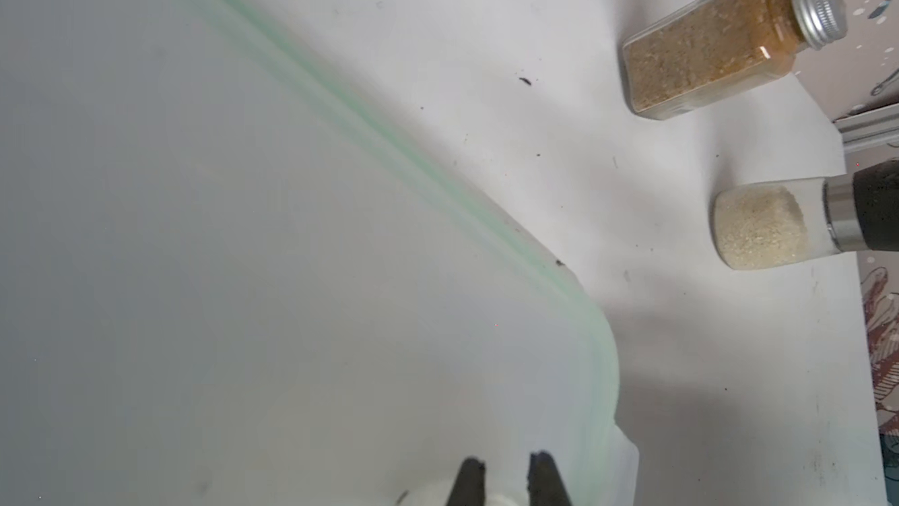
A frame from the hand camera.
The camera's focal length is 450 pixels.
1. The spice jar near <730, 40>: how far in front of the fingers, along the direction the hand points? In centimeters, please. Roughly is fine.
20cm
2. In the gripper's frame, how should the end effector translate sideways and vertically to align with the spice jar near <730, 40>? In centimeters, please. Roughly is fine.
Right: 13cm, then up: 6cm
